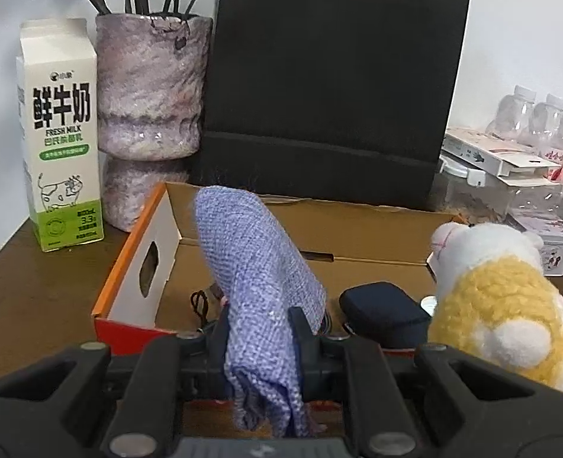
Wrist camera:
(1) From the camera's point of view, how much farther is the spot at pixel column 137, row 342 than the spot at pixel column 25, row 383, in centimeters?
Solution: 17.5 centimeters
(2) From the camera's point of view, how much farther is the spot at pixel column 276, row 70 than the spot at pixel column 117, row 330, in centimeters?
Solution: 16.9 centimeters
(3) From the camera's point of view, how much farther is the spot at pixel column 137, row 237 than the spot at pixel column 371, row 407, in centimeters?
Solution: 26.6 centimeters
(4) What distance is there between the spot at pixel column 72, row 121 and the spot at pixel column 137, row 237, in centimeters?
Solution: 14.3 centimeters
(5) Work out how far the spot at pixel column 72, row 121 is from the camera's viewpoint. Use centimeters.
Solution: 37.8 centimeters
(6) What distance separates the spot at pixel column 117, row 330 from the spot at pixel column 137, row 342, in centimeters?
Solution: 1.4 centimeters
